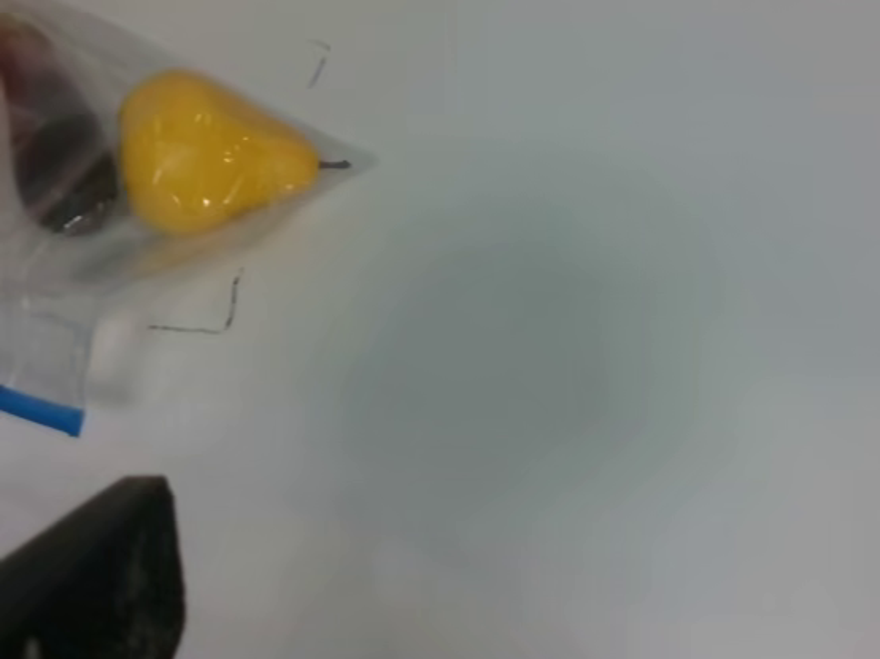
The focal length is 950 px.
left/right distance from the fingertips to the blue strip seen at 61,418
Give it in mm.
That's 188 mm to the left.
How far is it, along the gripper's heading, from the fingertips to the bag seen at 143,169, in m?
Something like 0.334 m.
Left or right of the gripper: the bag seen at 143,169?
Going by the photo, left.
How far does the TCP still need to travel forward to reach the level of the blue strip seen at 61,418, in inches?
10.0 in ahead.
